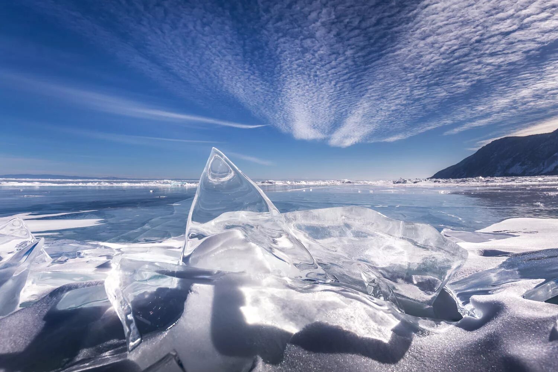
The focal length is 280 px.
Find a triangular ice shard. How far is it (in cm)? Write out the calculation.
Pixel: (241, 228)
Opposite edges: (197, 191), (330, 280)
Size in pixels = sqrt((330 - 197)^2 + (280 - 191)^2) = 160 px
Real size: about 50.4 cm
Depth = focal length * real size / size in pixels = 280 * 50.4 / 160 = 88.2 cm
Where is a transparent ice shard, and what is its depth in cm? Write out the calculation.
Pixel: (380, 253)
Opposite edges: (284, 214), (448, 278)
Size in pixels = sqrt((448 - 284)^2 + (278 - 214)^2) = 176 px
Real size: about 62.6 cm
Depth = focal length * real size / size in pixels = 280 * 62.6 / 176 = 99.6 cm
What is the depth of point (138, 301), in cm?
64.4
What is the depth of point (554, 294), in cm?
68.3
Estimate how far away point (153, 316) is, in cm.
62.3
